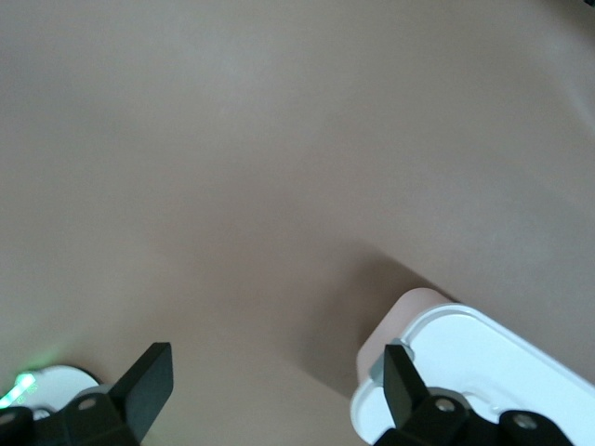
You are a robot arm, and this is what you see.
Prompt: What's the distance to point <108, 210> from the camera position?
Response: roughly 591 millimetres

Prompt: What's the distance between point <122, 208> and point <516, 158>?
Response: roughly 640 millimetres

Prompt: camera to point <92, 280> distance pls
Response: roughly 614 millimetres

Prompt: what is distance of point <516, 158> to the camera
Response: roughly 566 millimetres

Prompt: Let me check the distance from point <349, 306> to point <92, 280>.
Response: roughly 443 millimetres

